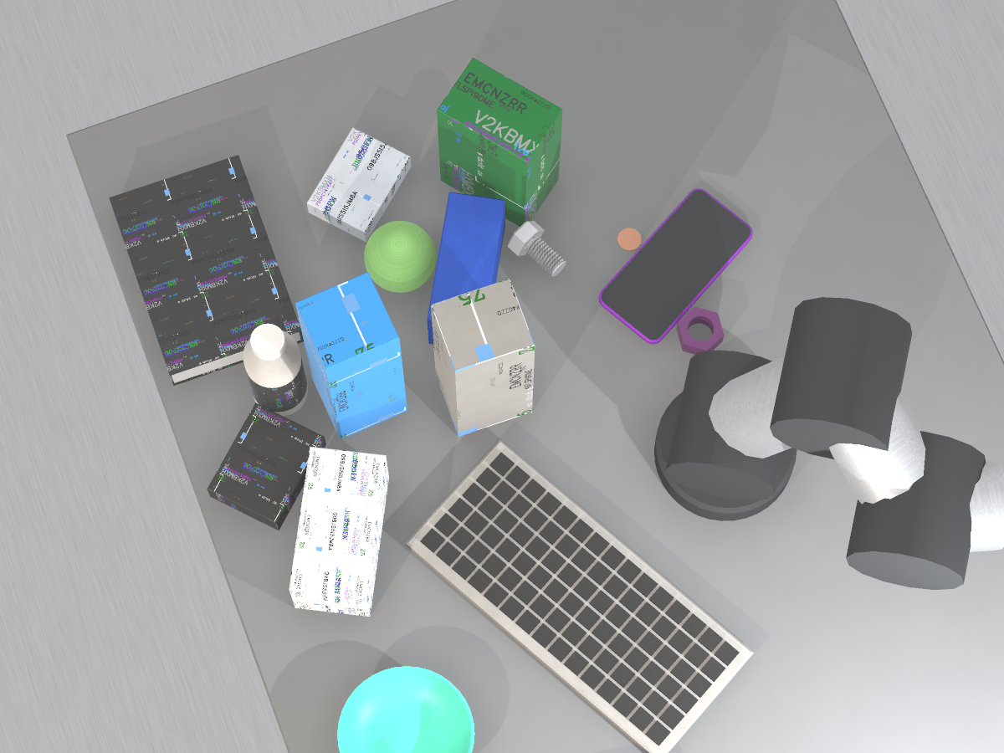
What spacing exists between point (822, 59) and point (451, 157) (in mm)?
387

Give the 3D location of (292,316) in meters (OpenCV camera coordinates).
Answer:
(-0.193, -0.055, 2.433)

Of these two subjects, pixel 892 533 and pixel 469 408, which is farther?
pixel 469 408

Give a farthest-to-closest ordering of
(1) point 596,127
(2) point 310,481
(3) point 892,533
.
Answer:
(1) point 596,127, (2) point 310,481, (3) point 892,533

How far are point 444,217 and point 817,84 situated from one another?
398mm

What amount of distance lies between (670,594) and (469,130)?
452 mm

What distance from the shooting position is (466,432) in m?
2.424

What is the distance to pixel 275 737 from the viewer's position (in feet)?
10.062

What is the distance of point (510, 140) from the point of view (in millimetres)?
2340

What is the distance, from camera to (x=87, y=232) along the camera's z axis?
128.30 inches

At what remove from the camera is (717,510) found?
7.797ft

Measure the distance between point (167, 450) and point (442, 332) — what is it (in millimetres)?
991

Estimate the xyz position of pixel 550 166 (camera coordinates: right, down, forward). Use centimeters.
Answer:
(4.5, -19.4, 244.0)

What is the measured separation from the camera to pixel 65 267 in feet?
10.645

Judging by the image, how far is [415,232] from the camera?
2.429 m

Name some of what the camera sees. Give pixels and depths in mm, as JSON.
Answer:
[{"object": "phone", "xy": [675, 266], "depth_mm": 2474}, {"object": "box", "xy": [265, 467], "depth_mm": 2393}]

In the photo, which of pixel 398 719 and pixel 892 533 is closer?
pixel 892 533

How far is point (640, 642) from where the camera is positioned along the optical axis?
2355 millimetres
